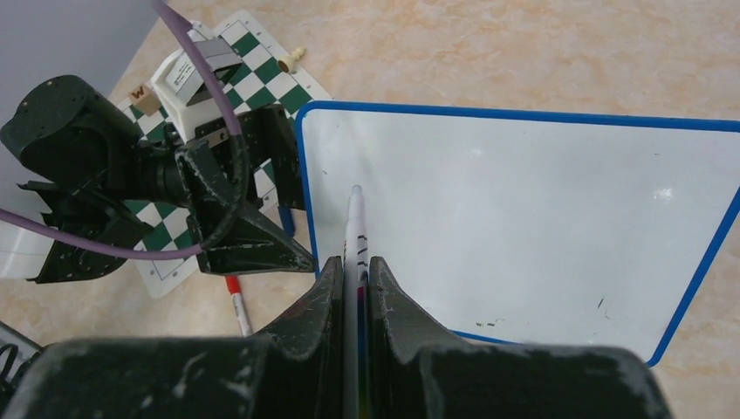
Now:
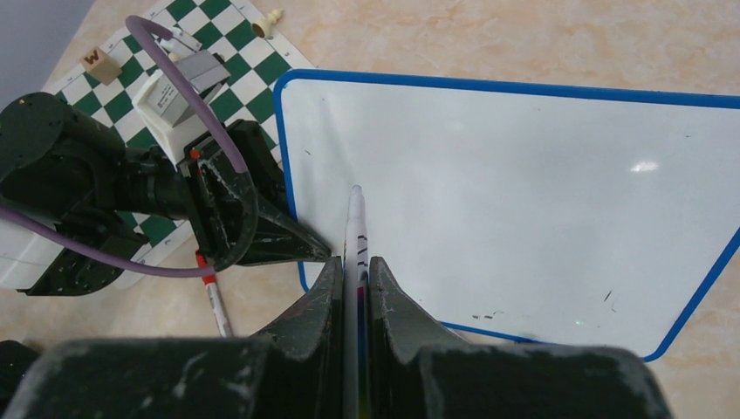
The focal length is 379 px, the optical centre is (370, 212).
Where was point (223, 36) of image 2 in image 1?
[252, 71]
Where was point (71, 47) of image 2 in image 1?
[120, 83]
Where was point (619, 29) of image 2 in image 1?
[613, 59]
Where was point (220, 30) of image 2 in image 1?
[249, 66]
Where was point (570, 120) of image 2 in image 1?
[550, 141]
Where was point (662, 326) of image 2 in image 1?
[654, 333]
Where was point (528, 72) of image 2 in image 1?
[529, 99]
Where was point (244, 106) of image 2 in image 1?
hidden
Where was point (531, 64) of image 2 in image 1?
[532, 92]
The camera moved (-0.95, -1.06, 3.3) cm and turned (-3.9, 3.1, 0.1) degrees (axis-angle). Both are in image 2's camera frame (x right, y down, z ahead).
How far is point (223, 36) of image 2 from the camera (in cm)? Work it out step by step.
Same point in image 1: (252, 71)
Lens distortion: small
Without the rotation = (252, 71) rotated by (3.9, -3.1, -0.1) degrees = (225, 38)
Shift in x = 225 - 223 = 2 px, too small to triangulate
Depth by eye ~ 49.9 cm
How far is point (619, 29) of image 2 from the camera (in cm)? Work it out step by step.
Same point in image 1: (613, 59)
Lens distortion: small
Without the rotation = (613, 59) rotated by (3.9, -3.1, -0.1) degrees = (591, 33)
Shift in x = 591 - 619 = -28 px
Pixels from centre = 591 - 370 = 221 px
Depth = (focal length * move right - pixels from centre * move ahead) / shift = (379 * (-0.95) - 221 * 3.3) / (-28) = (-360.05 - 729.3) / (-28) = -1089.35 / (-28) = 38.9 cm
